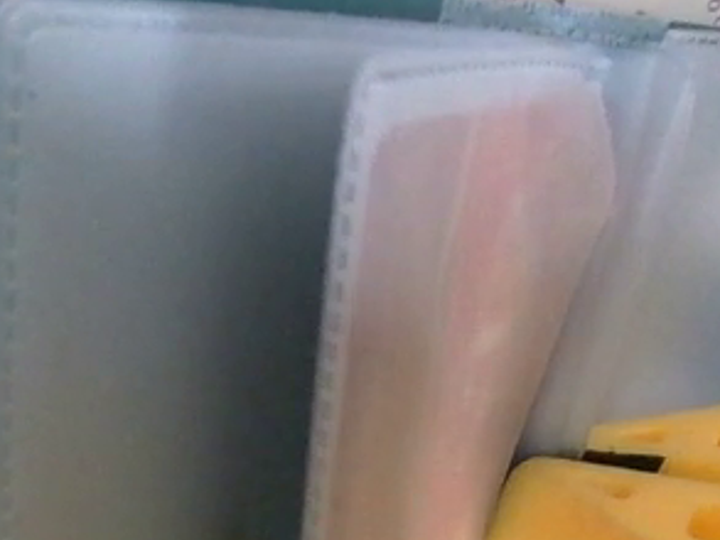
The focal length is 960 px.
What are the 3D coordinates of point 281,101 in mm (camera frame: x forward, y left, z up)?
(73, 6, 13)

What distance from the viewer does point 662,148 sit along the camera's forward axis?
0.119m

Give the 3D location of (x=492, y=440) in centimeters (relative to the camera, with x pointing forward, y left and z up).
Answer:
(11.0, -1.5, -2.0)

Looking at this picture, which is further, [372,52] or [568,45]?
[568,45]

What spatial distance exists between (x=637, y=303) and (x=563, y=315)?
0.57 inches

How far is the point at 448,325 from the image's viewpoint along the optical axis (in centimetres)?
9.1

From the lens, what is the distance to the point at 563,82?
99 mm

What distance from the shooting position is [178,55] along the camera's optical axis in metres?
0.067

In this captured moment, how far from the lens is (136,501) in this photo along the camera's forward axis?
0.240 feet

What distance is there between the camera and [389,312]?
0.080 m

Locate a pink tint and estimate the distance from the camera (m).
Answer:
(512, 236), 0.098 m

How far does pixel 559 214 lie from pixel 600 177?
0.034 feet

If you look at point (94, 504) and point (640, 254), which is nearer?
point (94, 504)

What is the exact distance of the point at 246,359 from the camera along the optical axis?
7.7 centimetres

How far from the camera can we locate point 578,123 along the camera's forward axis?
0.342ft

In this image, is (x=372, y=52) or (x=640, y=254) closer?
(x=372, y=52)
